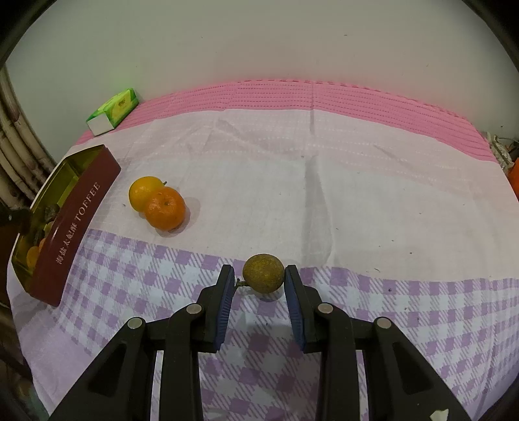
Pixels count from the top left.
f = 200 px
Q1. Give the 3D distance separating the orange at pixel [164, 211] and the cloth at pixel [390, 203]. A rough figure will do.
A1. That's roughly 20 centimetres.

Q2. The small brownish-green round fruit at pixel [263, 271] less wide than 4 centimetres? Reply YES or NO.
A2. YES.

Q3. Pick the nearer of the cloth and the small brownish-green round fruit at pixel [263, 271].
A3. Looks like the small brownish-green round fruit.

Q4. Give me the depth of the orange at pixel [164, 211]. A rough figure will do.
A4. Depth: 15 centimetres.

